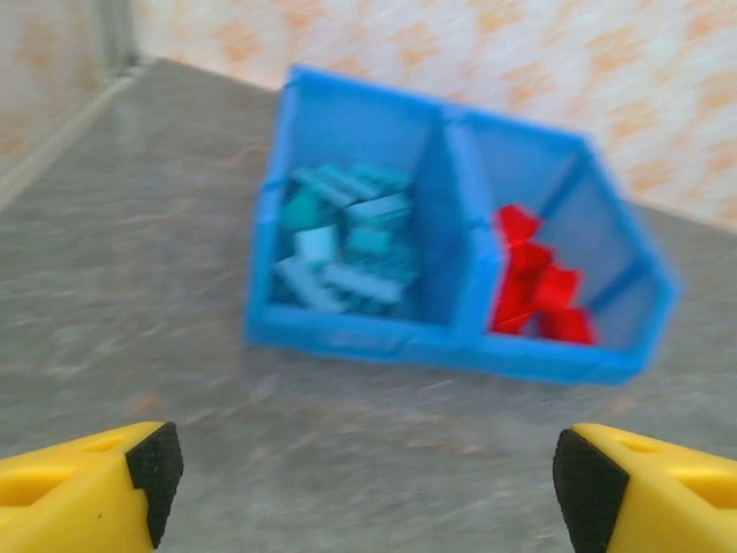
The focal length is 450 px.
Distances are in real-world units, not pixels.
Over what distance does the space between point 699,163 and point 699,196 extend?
0.057 m

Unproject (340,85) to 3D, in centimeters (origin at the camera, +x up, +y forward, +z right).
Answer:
(17.3, 40.6, -2.0)

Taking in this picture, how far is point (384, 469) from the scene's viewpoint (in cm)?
30.6

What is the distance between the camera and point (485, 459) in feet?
1.078

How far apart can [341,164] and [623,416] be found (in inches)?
13.76

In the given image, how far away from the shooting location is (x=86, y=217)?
38.0 cm

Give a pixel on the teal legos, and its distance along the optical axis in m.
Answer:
(347, 247), 0.392 m

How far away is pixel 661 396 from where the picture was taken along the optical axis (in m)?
0.409

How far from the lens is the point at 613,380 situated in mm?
363

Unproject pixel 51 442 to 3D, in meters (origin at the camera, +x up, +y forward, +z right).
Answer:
(-0.098, 0.267, -0.186)

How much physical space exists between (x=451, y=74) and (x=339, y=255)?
0.313 m

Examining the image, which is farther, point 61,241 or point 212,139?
point 212,139

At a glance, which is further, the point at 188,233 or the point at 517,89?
the point at 517,89

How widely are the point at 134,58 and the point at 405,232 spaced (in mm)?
439

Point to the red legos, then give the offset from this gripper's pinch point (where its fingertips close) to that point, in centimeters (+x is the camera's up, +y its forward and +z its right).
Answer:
(536,282), offset (3.0, 32.2, 15.8)

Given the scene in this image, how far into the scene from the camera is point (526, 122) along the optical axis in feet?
1.450

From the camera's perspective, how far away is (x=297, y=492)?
283 mm

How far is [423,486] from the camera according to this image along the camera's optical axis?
1.000ft

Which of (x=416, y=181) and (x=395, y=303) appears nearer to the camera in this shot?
(x=395, y=303)
